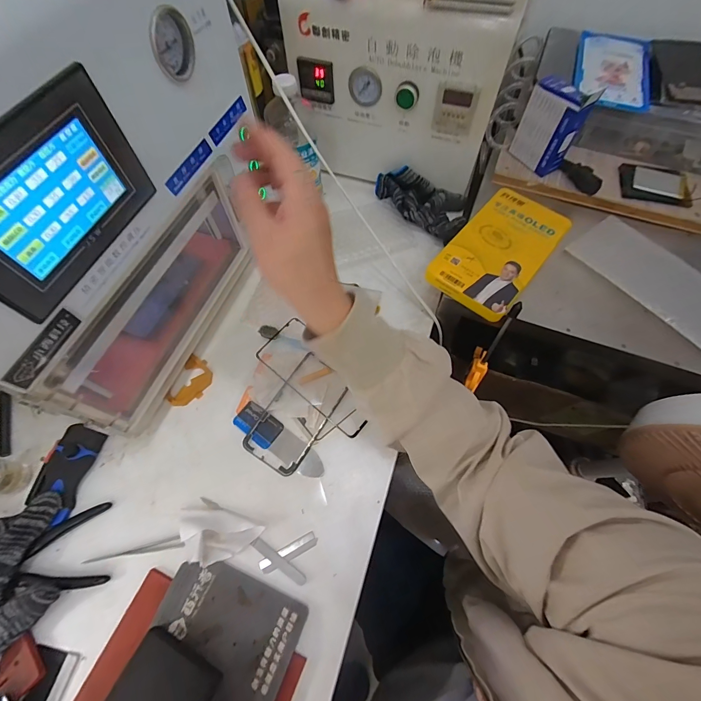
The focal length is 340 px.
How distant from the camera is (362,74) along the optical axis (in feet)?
1.456

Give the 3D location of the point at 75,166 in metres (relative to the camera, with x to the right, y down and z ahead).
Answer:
(-0.185, -0.124, 0.231)

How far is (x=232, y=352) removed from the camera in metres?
0.440

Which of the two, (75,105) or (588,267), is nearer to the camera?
(75,105)

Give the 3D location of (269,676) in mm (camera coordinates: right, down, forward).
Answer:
(-70, 282, 296)

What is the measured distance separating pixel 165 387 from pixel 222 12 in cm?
37.6

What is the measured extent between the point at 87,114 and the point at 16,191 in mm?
70

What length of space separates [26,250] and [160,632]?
12.76 inches

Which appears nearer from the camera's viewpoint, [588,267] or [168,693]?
[168,693]

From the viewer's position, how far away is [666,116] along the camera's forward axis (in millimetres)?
455

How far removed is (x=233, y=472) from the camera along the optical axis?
1.237 feet

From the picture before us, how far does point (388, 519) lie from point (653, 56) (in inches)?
31.86

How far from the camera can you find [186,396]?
419mm

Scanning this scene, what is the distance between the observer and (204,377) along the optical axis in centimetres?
43.0

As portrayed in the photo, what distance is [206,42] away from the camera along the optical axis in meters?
0.304

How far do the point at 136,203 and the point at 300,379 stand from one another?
0.775 feet

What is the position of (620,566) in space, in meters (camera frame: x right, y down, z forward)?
(0.170, 0.136, 0.215)

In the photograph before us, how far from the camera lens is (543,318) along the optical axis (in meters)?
0.402

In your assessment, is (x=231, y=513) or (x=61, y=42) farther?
(x=231, y=513)

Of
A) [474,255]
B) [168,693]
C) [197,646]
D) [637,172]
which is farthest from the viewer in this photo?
[637,172]

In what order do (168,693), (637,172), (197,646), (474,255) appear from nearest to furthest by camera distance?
(168,693) → (197,646) → (474,255) → (637,172)

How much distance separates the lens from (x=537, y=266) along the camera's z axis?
420mm

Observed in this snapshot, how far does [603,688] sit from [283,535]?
26.4cm
